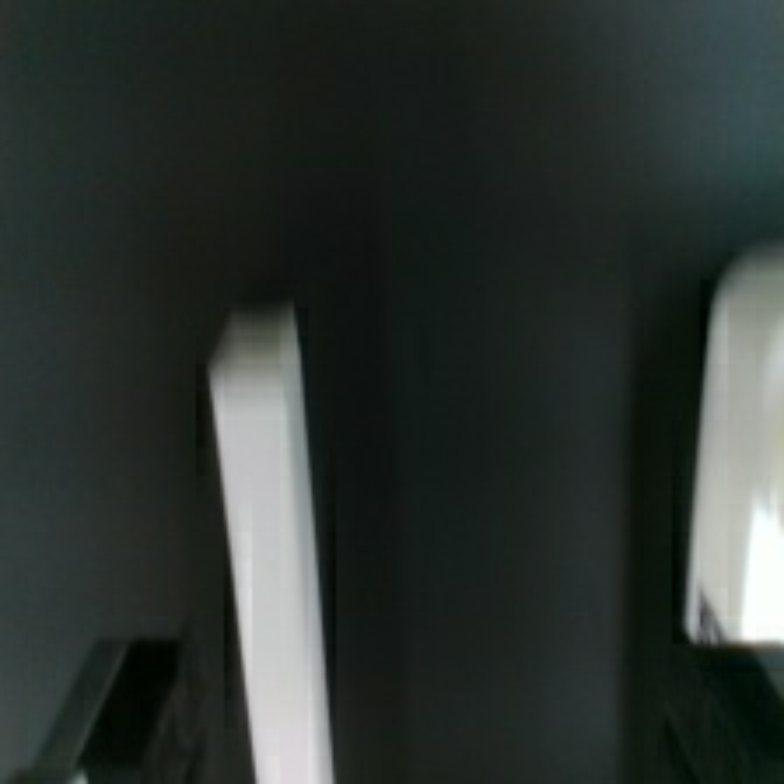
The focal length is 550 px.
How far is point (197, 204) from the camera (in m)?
0.180
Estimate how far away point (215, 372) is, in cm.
18.6
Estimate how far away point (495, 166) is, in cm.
18.2
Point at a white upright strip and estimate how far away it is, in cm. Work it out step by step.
Position in the image: (264, 526)
Edge pixels: (230, 550), (317, 543)
Span in the image = sqrt((317 - 230)**2 + (550 - 543)**2) = 87 px
Real span ~ 3.0 cm
Distance = focal length * real span / span in the image = 550 * 3.0 / 87 = 19.0 cm
